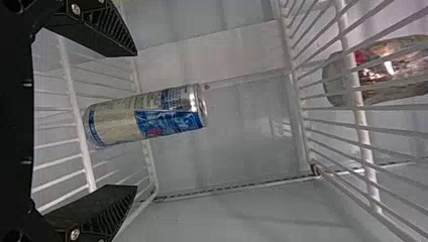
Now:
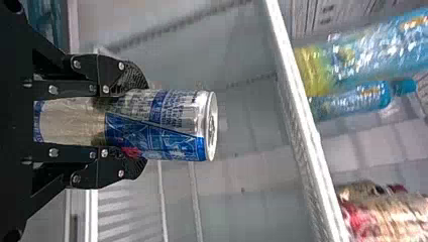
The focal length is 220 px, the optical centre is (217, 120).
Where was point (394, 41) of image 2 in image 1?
out of view
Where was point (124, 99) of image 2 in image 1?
moved
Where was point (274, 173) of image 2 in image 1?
[252, 60]
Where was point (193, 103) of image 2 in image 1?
moved
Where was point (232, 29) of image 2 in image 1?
out of view
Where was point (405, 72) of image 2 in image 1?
out of view
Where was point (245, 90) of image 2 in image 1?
out of view
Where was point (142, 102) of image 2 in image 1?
moved
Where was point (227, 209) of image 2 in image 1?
hidden
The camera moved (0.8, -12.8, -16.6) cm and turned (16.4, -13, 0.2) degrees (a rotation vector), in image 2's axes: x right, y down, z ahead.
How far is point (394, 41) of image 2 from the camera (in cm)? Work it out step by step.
Match in image 1: out of view, so can't triangulate
Estimated depth ≈ 23.0 cm
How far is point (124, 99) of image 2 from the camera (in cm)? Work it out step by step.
Match in image 1: it moved, so can't triangulate
Estimated depth ≈ 15.1 cm
